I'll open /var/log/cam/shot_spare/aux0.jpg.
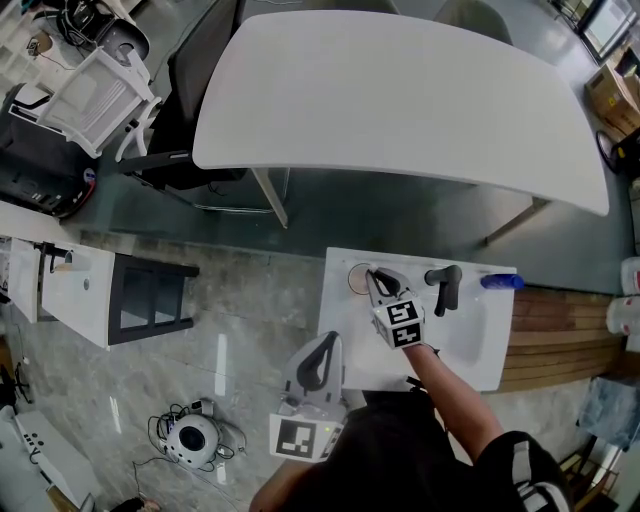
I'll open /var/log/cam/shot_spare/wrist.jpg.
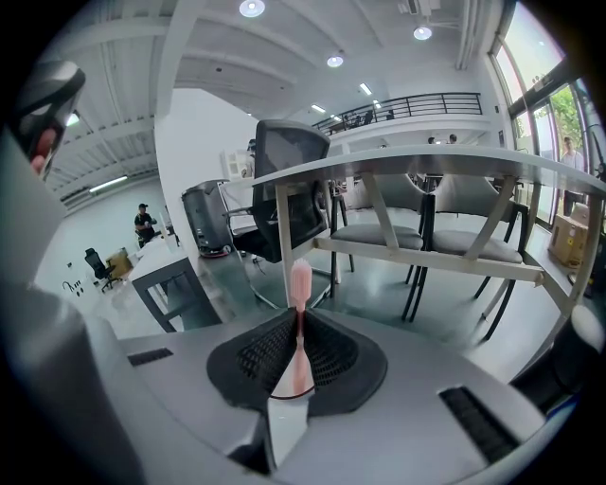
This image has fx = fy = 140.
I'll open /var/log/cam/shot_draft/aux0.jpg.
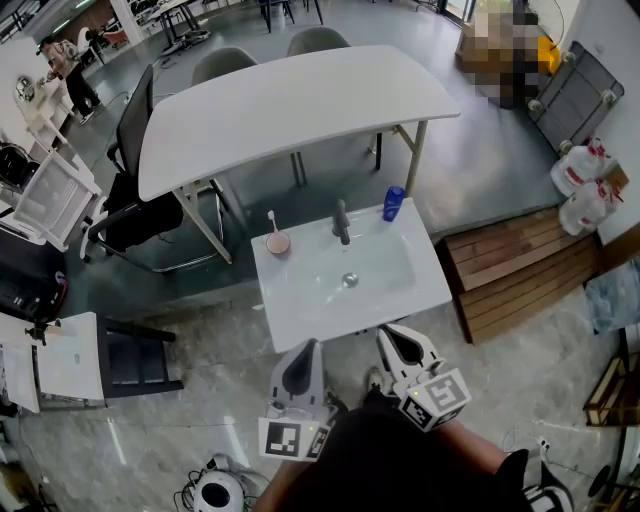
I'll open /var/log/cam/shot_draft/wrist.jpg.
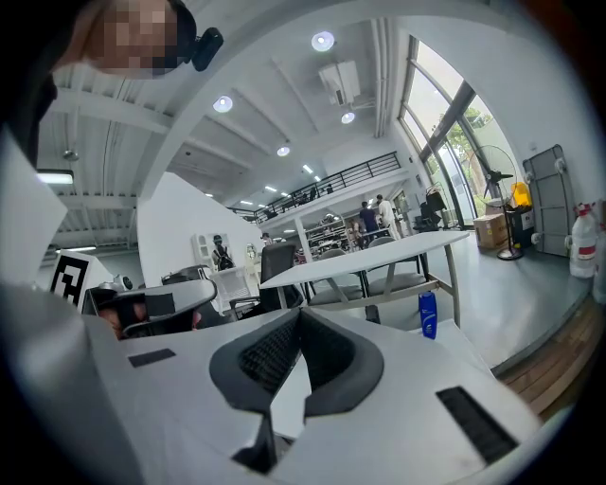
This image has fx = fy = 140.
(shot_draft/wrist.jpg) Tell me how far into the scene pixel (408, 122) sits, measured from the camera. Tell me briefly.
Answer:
Looks like 315.0 cm.
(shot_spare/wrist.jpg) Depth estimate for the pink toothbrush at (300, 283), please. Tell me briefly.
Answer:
The pink toothbrush at (300, 283) sits about 9.8 cm away.
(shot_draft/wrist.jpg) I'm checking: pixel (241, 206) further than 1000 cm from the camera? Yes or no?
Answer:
No
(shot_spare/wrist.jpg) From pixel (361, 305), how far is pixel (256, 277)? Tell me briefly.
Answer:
Around 90.2 cm, point to point.
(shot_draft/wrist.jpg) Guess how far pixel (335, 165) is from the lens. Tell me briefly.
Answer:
About 545.9 cm.
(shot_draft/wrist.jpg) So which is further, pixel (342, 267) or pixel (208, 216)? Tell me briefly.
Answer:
My answer is pixel (208, 216).
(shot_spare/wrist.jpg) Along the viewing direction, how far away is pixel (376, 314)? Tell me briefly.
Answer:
Depth: 66.2 cm.
